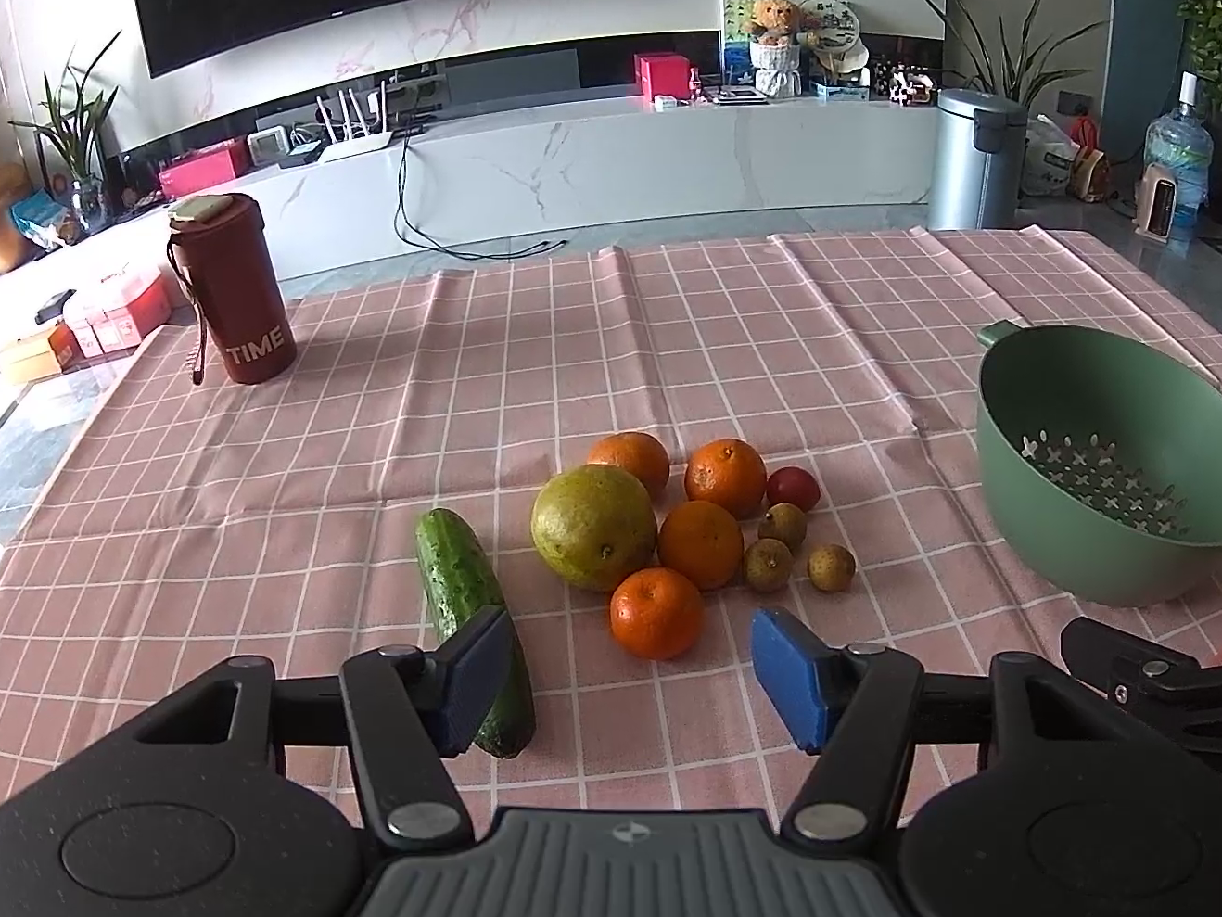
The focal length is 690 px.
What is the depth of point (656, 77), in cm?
173.0
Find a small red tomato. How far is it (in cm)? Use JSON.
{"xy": [791, 487], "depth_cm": 38.2}
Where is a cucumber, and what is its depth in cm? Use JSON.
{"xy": [459, 568], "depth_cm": 33.0}
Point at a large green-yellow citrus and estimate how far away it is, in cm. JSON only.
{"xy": [592, 528], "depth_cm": 32.3}
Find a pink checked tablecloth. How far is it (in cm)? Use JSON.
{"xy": [460, 391], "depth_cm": 51.6}
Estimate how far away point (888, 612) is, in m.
0.334
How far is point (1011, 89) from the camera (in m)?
1.696
